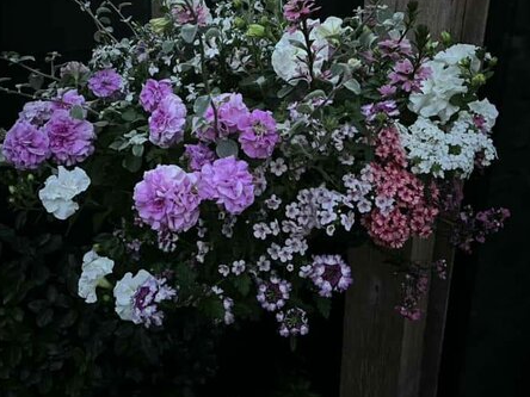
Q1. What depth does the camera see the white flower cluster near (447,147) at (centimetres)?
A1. Roughly 90.2 cm.

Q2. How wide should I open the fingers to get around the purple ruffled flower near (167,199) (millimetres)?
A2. 58 mm, roughly.

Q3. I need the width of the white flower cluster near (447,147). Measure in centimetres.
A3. Close to 8.3 cm.

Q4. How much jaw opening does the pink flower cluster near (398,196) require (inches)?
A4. About 2.2 in, judging by the image.

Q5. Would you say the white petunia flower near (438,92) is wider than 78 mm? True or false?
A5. false

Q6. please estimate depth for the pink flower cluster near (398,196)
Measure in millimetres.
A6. I'd say 902 mm.

